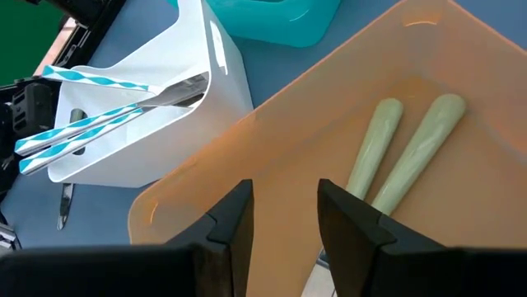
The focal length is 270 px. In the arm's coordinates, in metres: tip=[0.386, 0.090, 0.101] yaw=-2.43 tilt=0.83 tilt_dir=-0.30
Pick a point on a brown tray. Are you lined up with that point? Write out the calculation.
Brown tray: at (272, 149)
Where the gripper would land if it went straight down: (348, 210)
Gap right in the picture ≈ -0.053 m
Gap up in the picture ≈ 0.049 m
Picture right, in the arm's axes = (cos(yaw), sin(yaw)) = (cos(-2.43), sin(-2.43)) = (-0.757, -0.653)
Picture up, in the arm's axes = (-sin(yaw), cos(yaw)) = (0.653, -0.757)
Move = gap right × picture right + gap up × picture up = -0.053 × (-0.757, -0.653) + 0.049 × (0.653, -0.757) = (0.072, -0.002) m
Target = tip + move = (0.386, 0.090) + (0.072, -0.002) = (0.458, 0.088) m
Length of the move = √(0.072² + (-0.002)²) = 0.072 m
Lined up (within 0.02 m)? 0.072 ≥ 0.02, so no
